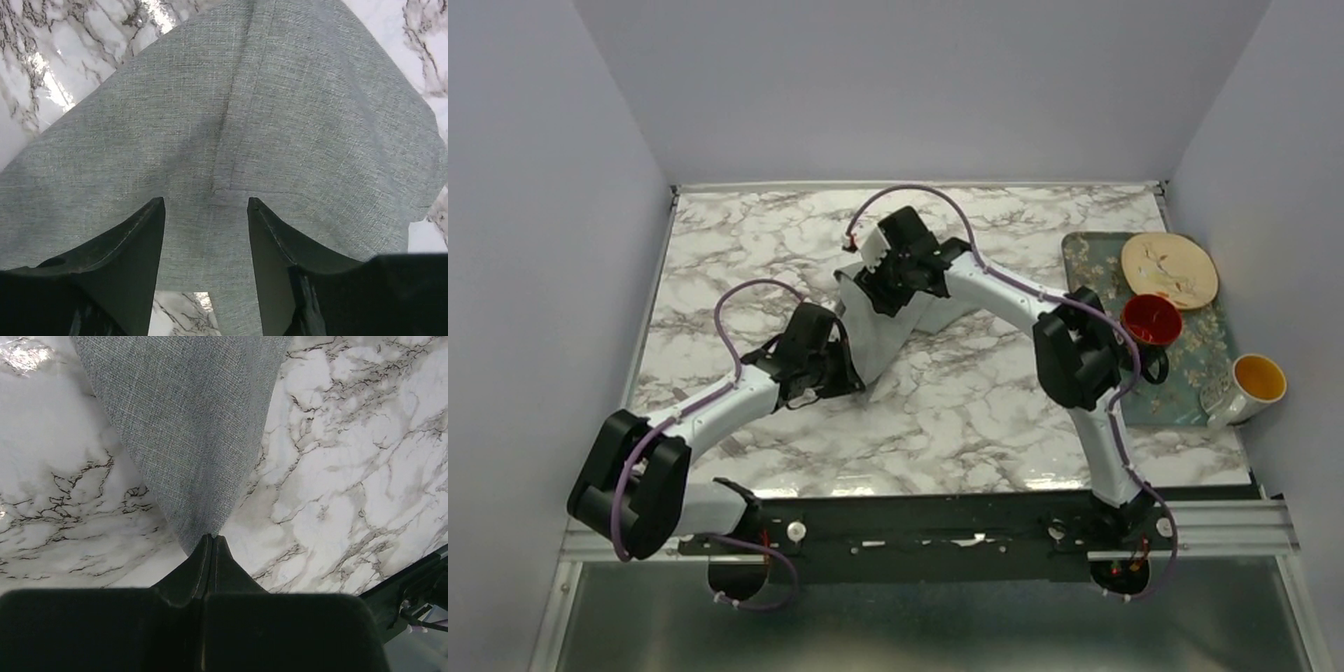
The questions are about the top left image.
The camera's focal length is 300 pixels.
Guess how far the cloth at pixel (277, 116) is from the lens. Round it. About 18 centimetres from the camera.
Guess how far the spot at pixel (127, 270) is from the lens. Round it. About 9 centimetres from the camera.
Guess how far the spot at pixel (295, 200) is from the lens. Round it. About 20 centimetres from the camera.
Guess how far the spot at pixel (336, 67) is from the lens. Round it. About 18 centimetres from the camera.
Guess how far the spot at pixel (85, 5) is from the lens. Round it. About 18 centimetres from the camera.
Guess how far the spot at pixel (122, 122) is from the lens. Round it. About 17 centimetres from the camera.
